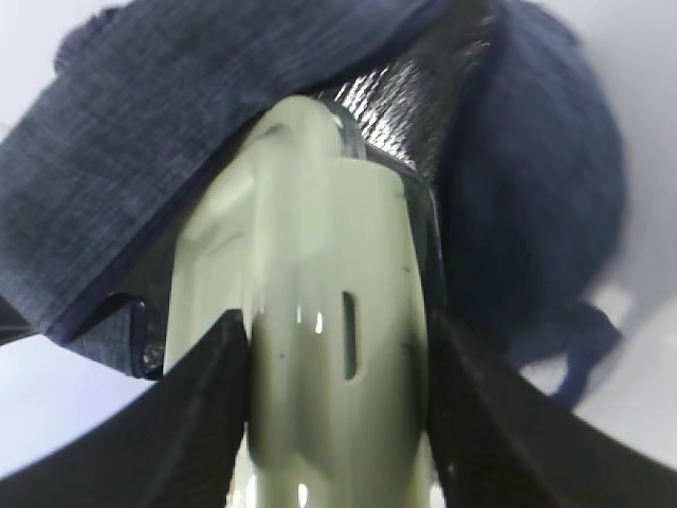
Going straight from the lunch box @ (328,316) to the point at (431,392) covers 3 cm.
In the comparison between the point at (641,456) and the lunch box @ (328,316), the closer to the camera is the point at (641,456).
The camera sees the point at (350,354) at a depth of 9 cm.
